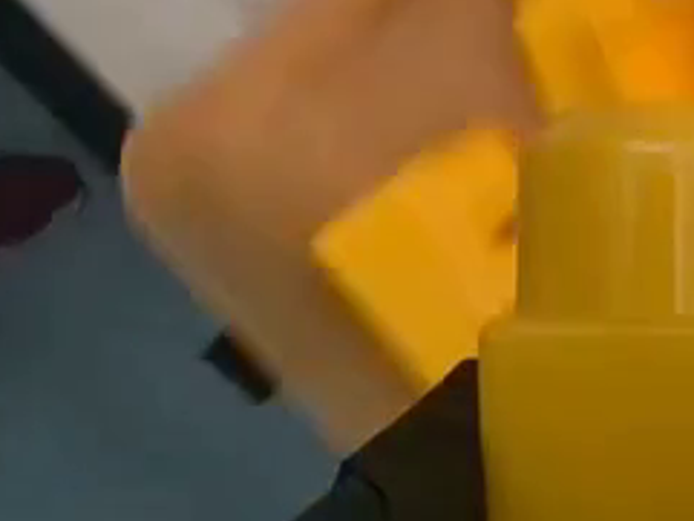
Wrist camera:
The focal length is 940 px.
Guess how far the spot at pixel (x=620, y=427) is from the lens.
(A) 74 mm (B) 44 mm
A
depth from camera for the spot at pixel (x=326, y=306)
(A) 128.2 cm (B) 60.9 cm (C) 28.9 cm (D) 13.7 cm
C
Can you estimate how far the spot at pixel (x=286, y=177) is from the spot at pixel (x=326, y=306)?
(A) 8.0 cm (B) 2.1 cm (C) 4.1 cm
C
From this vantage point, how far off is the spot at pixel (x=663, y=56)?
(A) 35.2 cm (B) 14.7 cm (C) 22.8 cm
C
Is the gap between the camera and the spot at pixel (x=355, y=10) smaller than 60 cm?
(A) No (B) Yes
B
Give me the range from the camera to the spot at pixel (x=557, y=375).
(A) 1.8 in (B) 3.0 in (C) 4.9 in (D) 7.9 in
B
